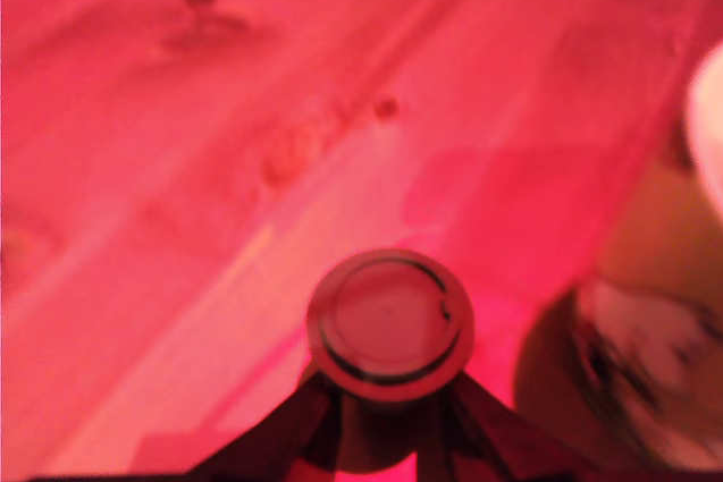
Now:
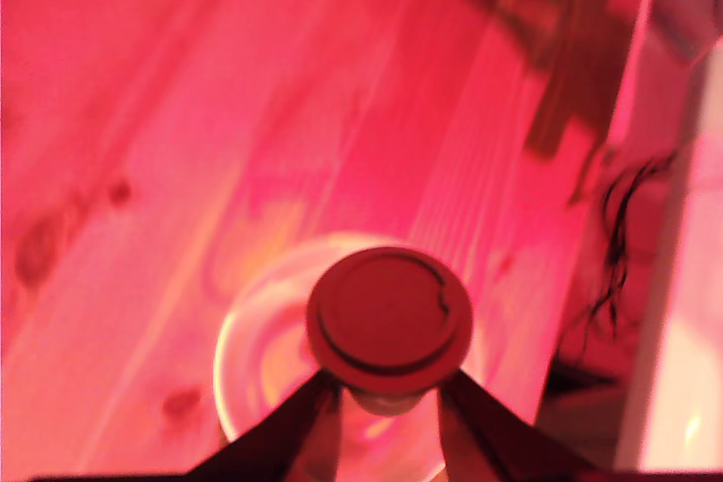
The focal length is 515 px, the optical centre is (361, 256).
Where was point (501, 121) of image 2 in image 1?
out of view
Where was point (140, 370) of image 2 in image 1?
hidden
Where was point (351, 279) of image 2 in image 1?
moved
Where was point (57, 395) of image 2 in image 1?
[293, 313]
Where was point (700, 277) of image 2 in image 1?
out of view
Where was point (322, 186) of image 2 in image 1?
[637, 122]
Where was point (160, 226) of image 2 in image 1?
[431, 144]
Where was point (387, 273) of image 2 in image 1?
moved
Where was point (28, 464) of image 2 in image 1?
[243, 397]
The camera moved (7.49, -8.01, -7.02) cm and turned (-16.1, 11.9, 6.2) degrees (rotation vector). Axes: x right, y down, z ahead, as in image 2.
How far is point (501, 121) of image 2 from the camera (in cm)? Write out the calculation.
Same point in image 1: out of view, so can't triangulate
Depth by eye ≈ 28.8 cm
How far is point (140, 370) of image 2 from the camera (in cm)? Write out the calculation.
Same point in image 1: hidden, so can't triangulate
Depth by eye ≈ 22.5 cm
